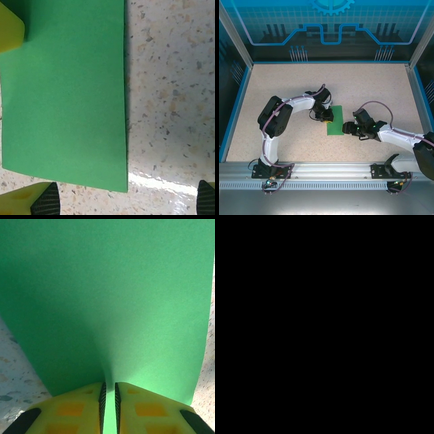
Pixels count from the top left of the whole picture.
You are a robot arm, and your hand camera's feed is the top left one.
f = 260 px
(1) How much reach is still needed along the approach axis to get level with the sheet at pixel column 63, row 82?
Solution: 6.9 centimetres
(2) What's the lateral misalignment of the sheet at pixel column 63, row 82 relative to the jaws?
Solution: Left 3.7 centimetres
